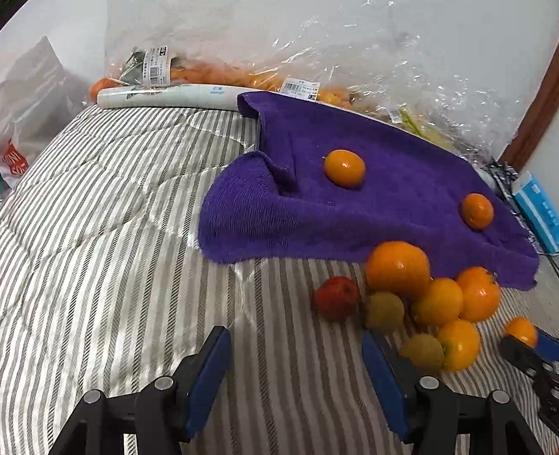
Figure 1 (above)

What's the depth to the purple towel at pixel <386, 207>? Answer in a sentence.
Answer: The estimated depth of the purple towel at pixel <386, 207> from the camera is 22.4 centimeters.
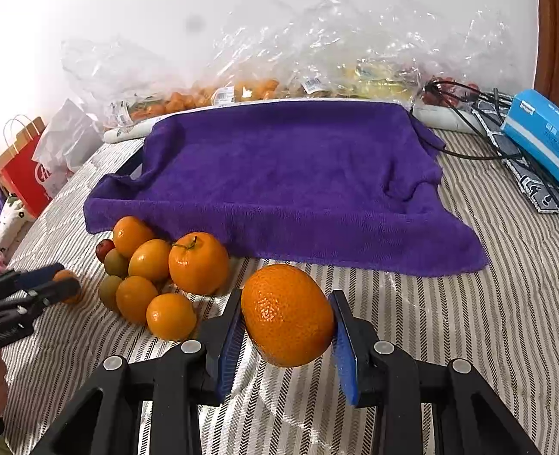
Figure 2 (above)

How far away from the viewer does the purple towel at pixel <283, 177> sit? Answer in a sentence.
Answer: The camera is separated from the purple towel at pixel <283, 177> by 25.7 centimeters.
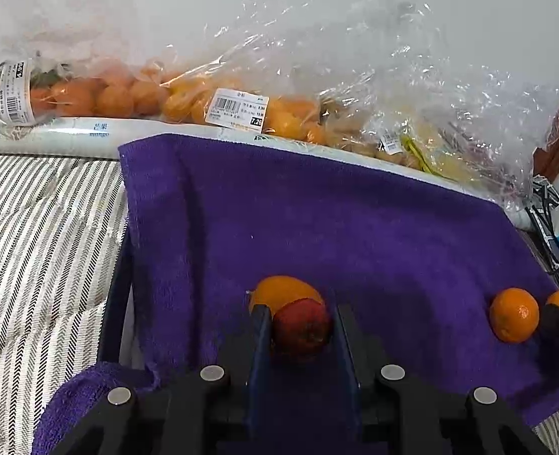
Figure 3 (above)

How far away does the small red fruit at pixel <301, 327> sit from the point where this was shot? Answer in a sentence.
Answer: In camera coordinates, the small red fruit at pixel <301, 327> has a depth of 11.1 centimeters.
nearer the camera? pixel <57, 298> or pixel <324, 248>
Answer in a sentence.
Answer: Between pixel <324, 248> and pixel <57, 298>, the nearer to the camera turns out to be pixel <57, 298>.
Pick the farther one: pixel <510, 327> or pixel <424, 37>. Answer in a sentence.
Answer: Between pixel <424, 37> and pixel <510, 327>, the one that lies farther from the camera is pixel <424, 37>.
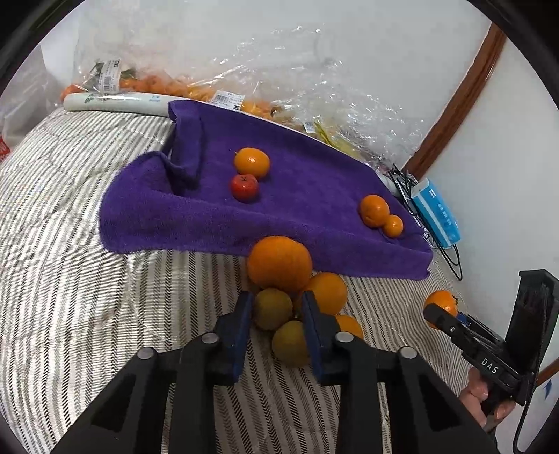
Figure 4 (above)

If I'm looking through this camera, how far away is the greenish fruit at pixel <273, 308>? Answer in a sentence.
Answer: The distance between the camera and the greenish fruit at pixel <273, 308> comes out to 11.7 centimeters.
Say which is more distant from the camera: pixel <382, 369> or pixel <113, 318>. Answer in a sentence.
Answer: Between pixel <382, 369> and pixel <113, 318>, the object deeper in the scene is pixel <113, 318>.
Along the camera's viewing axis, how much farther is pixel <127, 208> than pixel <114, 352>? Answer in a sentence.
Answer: Depth-wise, pixel <127, 208> exceeds pixel <114, 352> by 2.4 centimeters.
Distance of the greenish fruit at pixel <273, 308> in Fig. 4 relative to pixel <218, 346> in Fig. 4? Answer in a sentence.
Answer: A straight line from pixel <218, 346> in Fig. 4 to the greenish fruit at pixel <273, 308> in Fig. 4 would be 5.0 centimeters long.
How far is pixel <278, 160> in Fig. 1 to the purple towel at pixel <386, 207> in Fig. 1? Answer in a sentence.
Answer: Pixel <278, 160> in Fig. 1 and the purple towel at pixel <386, 207> in Fig. 1 sit about 10.5 centimeters from each other.
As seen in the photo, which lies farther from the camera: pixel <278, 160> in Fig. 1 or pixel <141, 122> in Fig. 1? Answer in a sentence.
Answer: In terms of distance to the camera, between pixel <278, 160> in Fig. 1 and pixel <141, 122> in Fig. 1 the larger belongs to pixel <141, 122> in Fig. 1.
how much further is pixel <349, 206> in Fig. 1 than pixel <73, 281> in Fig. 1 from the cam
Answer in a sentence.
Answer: Relative to the camera, pixel <349, 206> in Fig. 1 is deeper than pixel <73, 281> in Fig. 1 by 9.0 centimeters.
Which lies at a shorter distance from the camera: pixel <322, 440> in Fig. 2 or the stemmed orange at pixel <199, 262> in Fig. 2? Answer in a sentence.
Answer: Out of pixel <322, 440> in Fig. 2 and the stemmed orange at pixel <199, 262> in Fig. 2, closest to the camera is pixel <322, 440> in Fig. 2.
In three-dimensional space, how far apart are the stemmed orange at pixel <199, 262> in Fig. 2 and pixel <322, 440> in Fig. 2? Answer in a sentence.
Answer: distance from the stemmed orange at pixel <199, 262> in Fig. 2 to pixel <322, 440> in Fig. 2 is roughly 12.9 centimeters
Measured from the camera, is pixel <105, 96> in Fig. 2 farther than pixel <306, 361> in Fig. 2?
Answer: yes
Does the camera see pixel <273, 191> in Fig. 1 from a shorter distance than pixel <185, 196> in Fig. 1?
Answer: yes
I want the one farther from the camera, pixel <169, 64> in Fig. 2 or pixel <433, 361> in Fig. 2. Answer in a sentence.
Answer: For pixel <169, 64> in Fig. 2 versus pixel <433, 361> in Fig. 2, the deeper object is pixel <169, 64> in Fig. 2.
